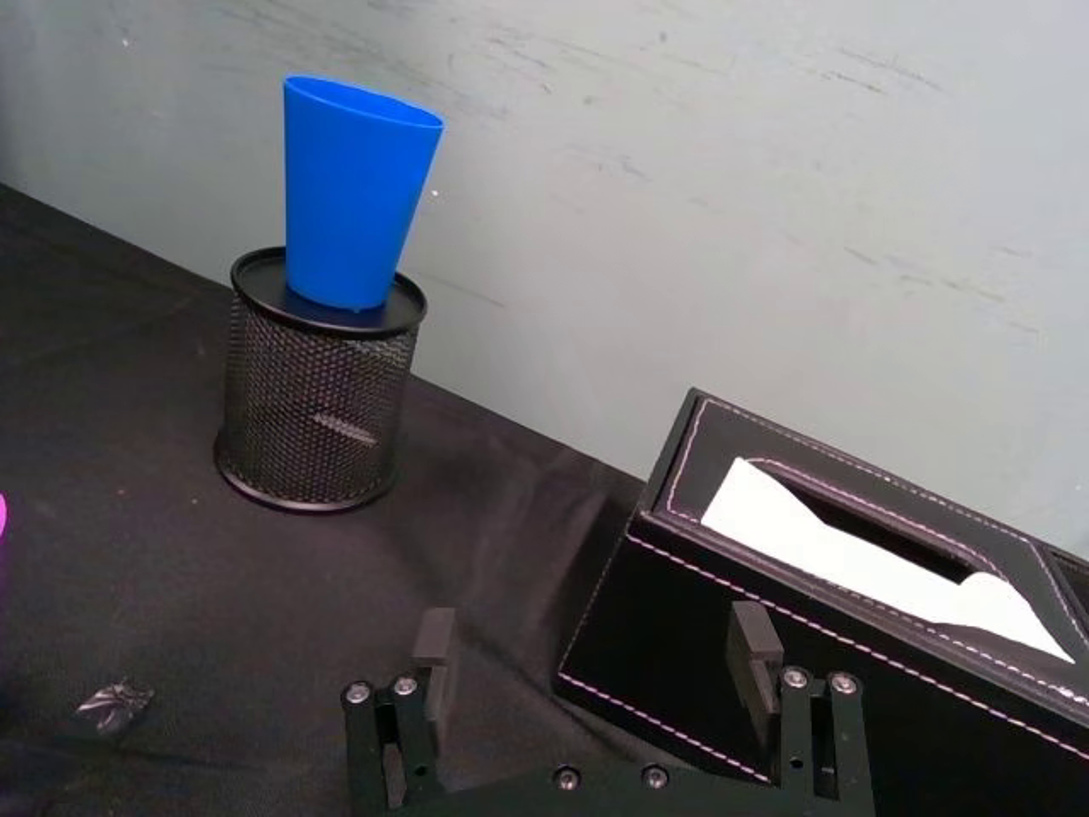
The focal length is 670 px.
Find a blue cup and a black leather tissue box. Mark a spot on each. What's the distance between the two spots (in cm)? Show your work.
Blue cup: pixel (361, 145), depth ≈ 24.6 cm
Black leather tissue box: pixel (977, 715), depth ≈ 21.2 cm
Offset across the image ≈ 28.3 cm
Depth offset = 24.6 − 21.2 = 3.4 cm
Straight-line distance = √(offset across the image² + depth offset²) = √(28.3² + 3.4²) = 28.5 cm
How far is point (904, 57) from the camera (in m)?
0.548
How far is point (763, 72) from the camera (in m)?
0.583
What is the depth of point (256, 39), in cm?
71.3
